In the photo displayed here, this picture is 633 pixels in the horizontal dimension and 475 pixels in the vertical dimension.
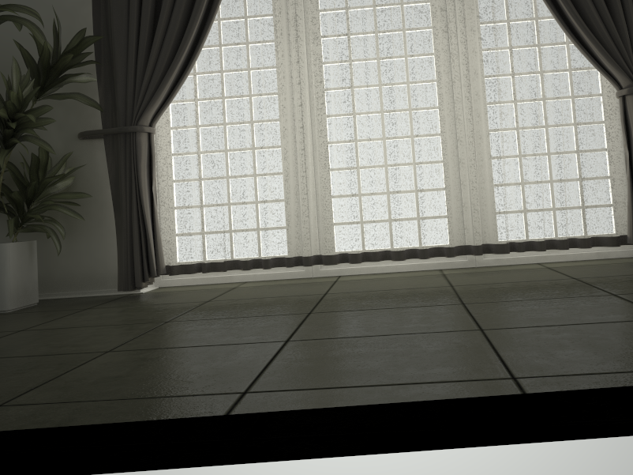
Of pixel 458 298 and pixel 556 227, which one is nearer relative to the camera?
pixel 458 298

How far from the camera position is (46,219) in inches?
169

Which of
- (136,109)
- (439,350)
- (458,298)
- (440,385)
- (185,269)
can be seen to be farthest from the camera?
(185,269)

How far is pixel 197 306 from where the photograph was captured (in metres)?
3.38

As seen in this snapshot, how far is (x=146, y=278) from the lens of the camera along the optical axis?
3860mm

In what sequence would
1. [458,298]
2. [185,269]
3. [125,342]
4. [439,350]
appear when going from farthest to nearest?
1. [185,269]
2. [458,298]
3. [125,342]
4. [439,350]

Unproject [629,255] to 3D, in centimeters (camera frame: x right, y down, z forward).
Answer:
(187, 11, 413)

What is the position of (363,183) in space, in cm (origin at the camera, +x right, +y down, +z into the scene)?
(27, -31, 403)

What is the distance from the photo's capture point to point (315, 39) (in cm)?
397

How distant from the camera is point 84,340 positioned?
2621 millimetres

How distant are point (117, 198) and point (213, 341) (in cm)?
194

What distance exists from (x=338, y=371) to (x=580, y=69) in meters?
2.76

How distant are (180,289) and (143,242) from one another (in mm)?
502

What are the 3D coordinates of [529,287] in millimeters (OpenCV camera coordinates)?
(959, 223, 3136)

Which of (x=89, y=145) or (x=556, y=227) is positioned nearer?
(x=556, y=227)

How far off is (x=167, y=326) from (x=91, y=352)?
49 cm

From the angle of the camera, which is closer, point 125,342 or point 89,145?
point 125,342

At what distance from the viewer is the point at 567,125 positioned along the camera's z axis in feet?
12.8

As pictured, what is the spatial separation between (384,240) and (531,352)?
7.34 feet

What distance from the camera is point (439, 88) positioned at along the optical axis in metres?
3.88

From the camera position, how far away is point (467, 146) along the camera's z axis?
389 cm

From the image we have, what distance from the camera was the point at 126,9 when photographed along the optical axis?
3.92m

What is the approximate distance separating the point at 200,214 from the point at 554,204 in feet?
6.66
